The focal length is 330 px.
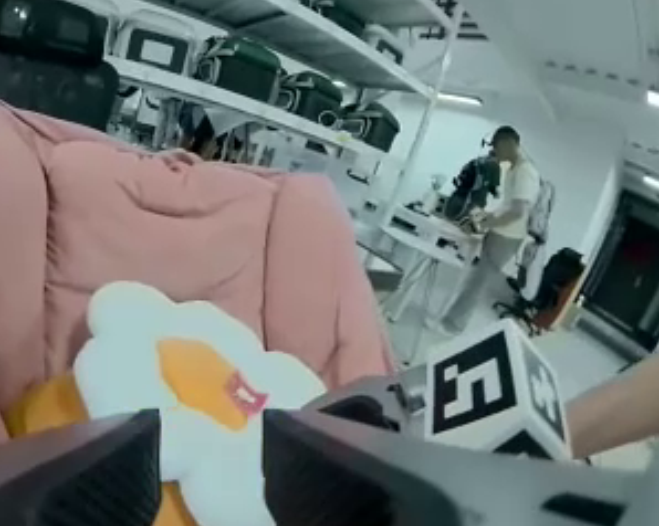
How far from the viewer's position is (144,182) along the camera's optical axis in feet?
1.295

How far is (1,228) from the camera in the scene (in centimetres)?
23.3

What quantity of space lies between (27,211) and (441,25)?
2.233 metres

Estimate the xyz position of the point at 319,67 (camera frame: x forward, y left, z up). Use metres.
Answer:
(1.948, 0.002, 1.218)

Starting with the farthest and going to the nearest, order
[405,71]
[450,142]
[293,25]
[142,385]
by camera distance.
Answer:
1. [450,142]
2. [405,71]
3. [293,25]
4. [142,385]

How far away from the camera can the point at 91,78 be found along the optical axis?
71.5 cm

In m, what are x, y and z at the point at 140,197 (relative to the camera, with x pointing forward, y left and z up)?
(0.389, 0.247, 0.088)

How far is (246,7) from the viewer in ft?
4.054

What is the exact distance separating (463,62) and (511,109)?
1001 millimetres

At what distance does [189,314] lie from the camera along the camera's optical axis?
0.419m

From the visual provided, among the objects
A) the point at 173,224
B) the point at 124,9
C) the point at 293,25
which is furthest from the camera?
the point at 293,25

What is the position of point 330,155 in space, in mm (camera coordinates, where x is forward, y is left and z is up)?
(1882, -24, 603)

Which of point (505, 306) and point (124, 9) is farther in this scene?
point (505, 306)

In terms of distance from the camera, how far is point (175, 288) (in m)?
0.454

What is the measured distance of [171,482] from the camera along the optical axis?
244 mm

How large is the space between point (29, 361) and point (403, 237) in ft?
5.816

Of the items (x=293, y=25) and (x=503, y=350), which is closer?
(x=503, y=350)

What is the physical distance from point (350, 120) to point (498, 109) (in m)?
4.400

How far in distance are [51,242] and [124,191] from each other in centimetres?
11.9

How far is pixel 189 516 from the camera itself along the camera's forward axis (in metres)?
0.238

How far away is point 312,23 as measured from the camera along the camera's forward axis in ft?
3.973

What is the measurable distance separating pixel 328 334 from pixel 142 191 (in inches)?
14.47

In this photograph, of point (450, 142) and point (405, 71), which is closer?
point (405, 71)
